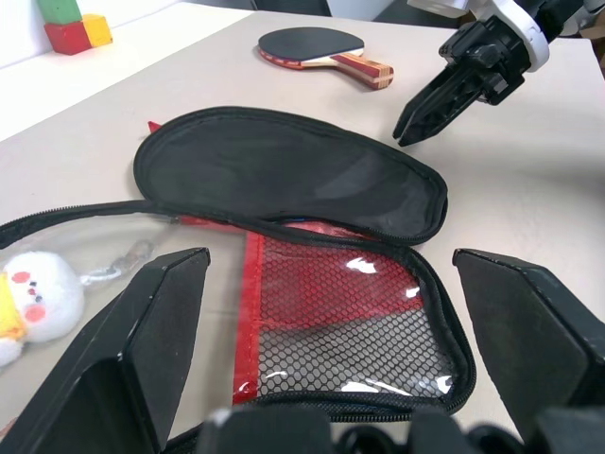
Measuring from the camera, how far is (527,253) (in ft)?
0.876

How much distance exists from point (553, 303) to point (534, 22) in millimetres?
282

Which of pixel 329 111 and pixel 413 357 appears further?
pixel 329 111

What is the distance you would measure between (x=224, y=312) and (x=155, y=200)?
114mm

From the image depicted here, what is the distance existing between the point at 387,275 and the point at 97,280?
6.92 inches

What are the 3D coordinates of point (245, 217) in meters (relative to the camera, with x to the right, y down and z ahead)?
(-0.038, -0.007, 0.255)

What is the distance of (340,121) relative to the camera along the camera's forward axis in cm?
42.2

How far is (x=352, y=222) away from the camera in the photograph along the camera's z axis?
0.892 ft

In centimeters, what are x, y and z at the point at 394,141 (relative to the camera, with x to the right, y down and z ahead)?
(9.6, -8.9, 38.3)

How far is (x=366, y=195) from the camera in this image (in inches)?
11.83

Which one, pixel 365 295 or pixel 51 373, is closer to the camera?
pixel 51 373

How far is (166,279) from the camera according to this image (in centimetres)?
7.4

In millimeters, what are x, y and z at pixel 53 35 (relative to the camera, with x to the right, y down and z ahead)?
(-407, -318, 610)

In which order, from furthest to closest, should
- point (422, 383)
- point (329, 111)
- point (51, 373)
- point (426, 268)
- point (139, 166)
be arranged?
point (329, 111)
point (139, 166)
point (426, 268)
point (422, 383)
point (51, 373)

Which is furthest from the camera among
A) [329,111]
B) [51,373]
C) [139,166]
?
[329,111]

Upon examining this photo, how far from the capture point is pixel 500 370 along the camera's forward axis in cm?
8.2

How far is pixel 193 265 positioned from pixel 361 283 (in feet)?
0.483

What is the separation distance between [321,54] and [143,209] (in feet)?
1.289

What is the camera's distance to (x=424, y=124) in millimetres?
328

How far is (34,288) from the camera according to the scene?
0.187 metres

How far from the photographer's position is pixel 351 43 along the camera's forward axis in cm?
57.7

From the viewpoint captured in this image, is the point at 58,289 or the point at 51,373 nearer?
the point at 51,373

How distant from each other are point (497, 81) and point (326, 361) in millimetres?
252
